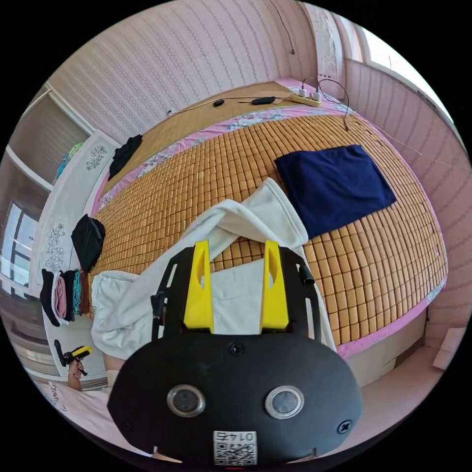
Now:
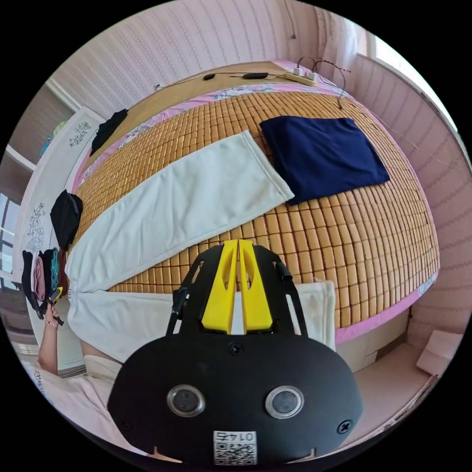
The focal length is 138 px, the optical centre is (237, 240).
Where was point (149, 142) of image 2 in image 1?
[169, 175]
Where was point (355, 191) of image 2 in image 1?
[363, 219]
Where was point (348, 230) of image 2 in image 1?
[357, 257]
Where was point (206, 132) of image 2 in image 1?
[224, 168]
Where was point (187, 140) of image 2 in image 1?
[206, 175]
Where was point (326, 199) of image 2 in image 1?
[336, 231]
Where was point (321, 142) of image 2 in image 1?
[330, 177]
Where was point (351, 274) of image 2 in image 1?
[359, 294]
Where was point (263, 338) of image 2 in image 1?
on the gripper
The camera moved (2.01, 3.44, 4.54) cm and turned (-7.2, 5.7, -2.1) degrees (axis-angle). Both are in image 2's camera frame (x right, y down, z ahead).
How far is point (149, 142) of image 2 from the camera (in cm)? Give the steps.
Match in image 1: (169, 175)
Lens distortion: too large to triangulate
Depth ≈ 39.5 cm
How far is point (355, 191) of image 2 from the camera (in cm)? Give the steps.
Match in image 1: (363, 219)
Lens distortion: too large to triangulate
Depth ≈ 22.0 cm
